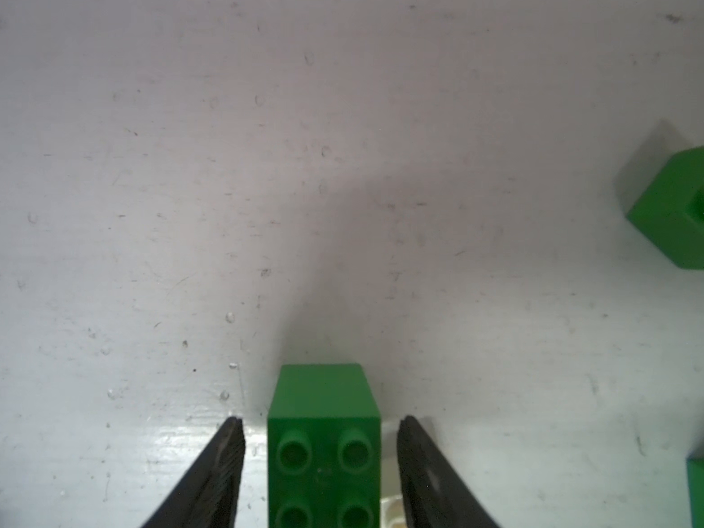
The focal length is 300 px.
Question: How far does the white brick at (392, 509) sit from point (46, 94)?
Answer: 187 millimeters

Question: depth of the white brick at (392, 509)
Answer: 106 millimeters

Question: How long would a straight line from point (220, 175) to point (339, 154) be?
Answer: 46 millimeters

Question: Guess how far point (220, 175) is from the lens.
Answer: 111 millimeters

